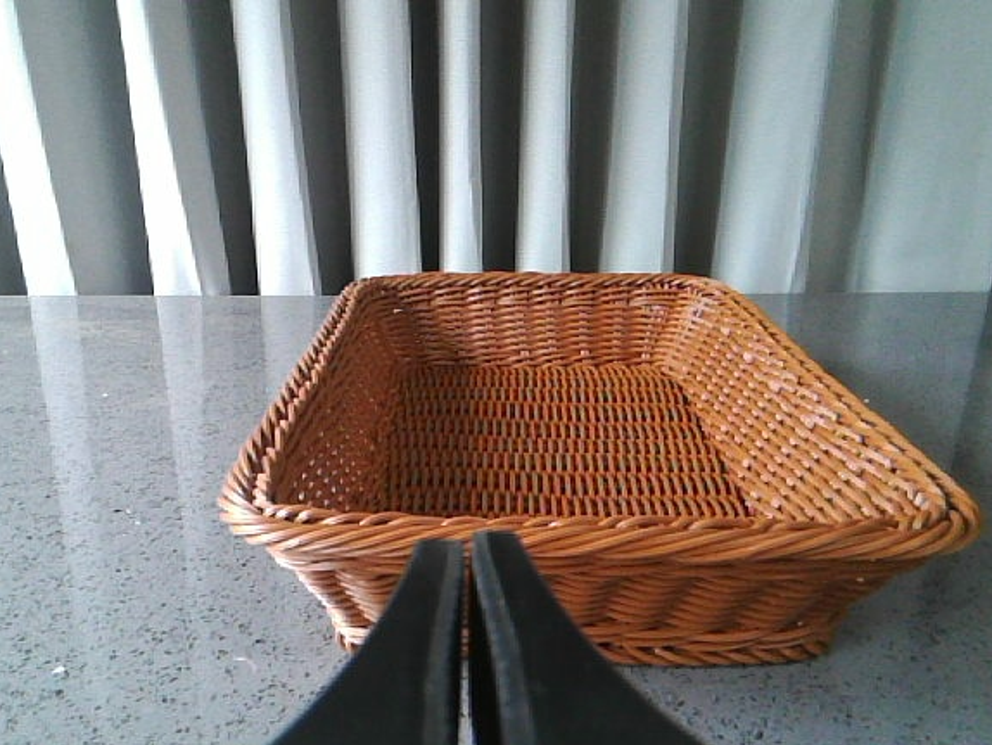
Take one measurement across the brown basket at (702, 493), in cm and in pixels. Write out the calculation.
Real size ~ 24.2 cm
Edges: (240, 456), (947, 478)
Size in pixels = sqrt((947 - 240)**2 + (478 - 456)**2) = 707 px
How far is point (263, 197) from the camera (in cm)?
74.8
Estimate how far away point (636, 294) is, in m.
0.550
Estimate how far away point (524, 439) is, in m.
0.446
